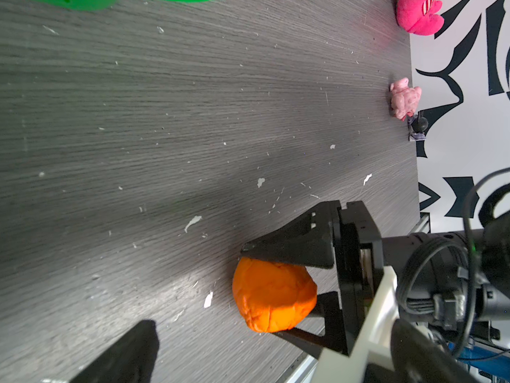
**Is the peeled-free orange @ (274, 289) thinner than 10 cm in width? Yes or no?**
Yes

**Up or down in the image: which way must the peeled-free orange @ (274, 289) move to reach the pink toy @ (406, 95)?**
Up

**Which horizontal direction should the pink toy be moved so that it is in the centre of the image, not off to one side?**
Left

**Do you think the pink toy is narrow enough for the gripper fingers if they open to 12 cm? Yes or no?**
Yes

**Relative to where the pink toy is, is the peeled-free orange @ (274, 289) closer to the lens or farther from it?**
Closer

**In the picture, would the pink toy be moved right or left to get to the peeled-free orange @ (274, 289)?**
Left

